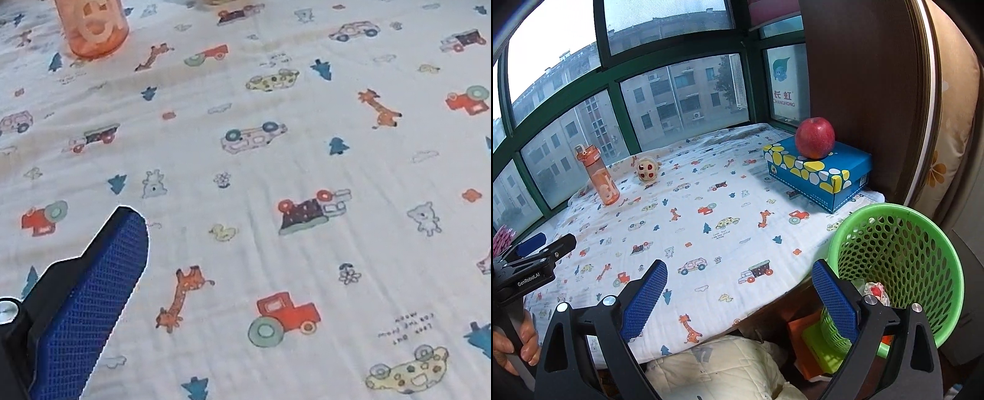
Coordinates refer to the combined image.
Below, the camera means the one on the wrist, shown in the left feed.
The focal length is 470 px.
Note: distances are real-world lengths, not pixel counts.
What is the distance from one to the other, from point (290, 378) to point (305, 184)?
14.8 centimetres

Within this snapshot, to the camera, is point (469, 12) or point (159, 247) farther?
point (469, 12)

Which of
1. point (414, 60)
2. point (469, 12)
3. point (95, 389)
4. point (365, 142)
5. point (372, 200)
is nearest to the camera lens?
point (95, 389)

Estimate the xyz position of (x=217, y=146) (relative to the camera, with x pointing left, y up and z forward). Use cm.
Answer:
(2.3, 4.3, 39.0)

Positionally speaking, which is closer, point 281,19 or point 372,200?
point 372,200

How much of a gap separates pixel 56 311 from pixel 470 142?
34.9 cm

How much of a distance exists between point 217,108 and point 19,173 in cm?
19.6

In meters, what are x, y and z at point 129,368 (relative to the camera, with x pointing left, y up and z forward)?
(0.076, -0.110, 0.285)

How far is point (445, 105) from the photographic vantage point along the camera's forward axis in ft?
1.243

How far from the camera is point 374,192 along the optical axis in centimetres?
33.9

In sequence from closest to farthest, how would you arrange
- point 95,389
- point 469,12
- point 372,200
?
point 95,389, point 372,200, point 469,12

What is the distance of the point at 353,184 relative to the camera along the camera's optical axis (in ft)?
1.136

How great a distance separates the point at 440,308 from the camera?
275 mm

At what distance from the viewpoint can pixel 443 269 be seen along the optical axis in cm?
29.0

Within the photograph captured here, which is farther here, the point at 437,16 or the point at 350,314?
the point at 437,16

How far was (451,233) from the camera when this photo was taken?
1.001 feet

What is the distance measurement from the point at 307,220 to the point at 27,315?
0.870ft

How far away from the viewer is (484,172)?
330mm

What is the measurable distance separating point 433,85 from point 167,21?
1.023 ft

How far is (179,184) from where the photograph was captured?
0.371 m

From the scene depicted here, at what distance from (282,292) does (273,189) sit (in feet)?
0.282

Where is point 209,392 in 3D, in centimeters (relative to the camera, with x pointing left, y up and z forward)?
(2.5, -11.7, 26.9)

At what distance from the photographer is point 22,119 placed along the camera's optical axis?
446mm
